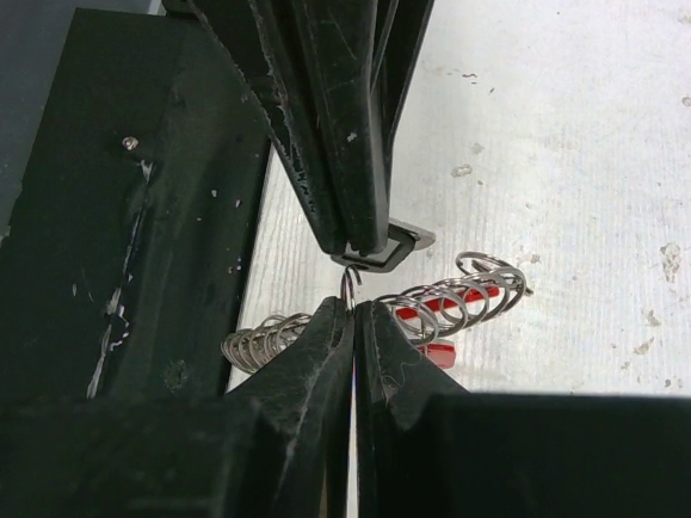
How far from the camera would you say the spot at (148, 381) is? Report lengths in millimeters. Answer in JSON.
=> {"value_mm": 268}
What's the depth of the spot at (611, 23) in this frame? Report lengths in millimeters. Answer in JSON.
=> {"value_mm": 313}
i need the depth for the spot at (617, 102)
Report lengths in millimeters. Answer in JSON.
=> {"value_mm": 299}
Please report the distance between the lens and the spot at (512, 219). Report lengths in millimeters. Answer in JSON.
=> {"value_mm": 283}
